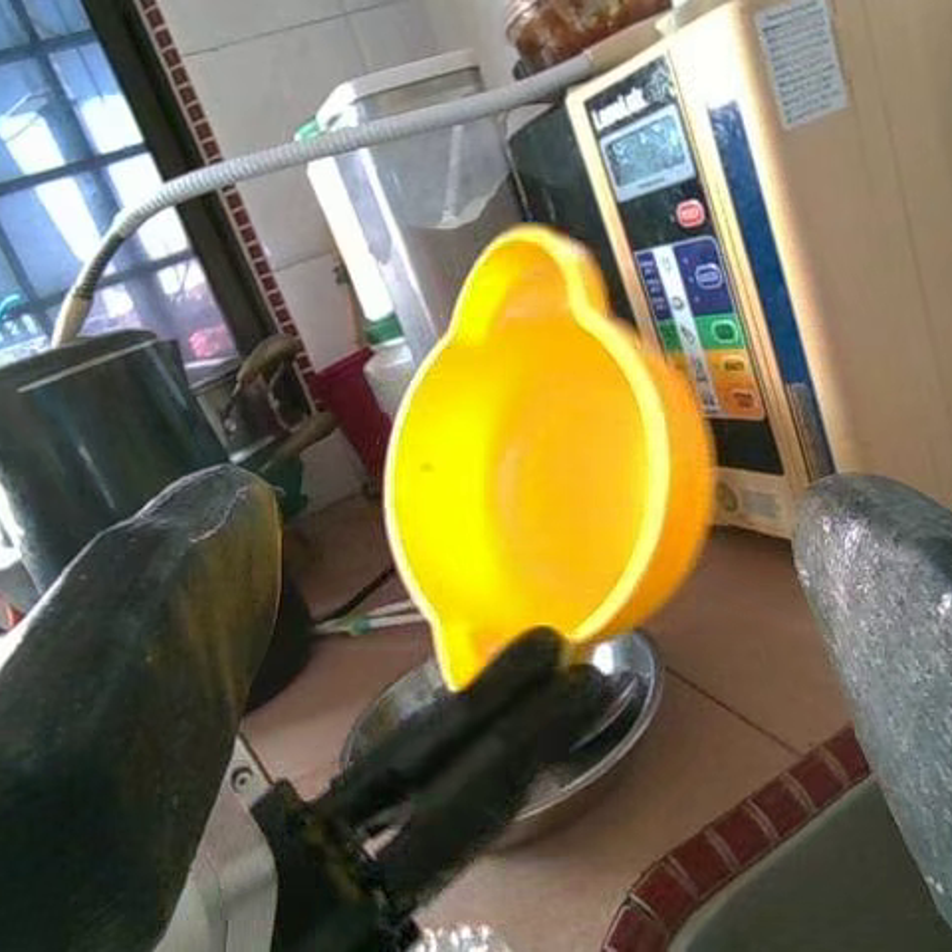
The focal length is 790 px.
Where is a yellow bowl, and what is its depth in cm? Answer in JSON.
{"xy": [552, 455], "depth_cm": 31.3}
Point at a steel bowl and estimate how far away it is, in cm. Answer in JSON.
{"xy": [560, 794], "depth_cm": 33.9}
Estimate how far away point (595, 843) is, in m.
0.329
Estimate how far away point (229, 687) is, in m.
0.080
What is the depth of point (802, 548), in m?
0.098
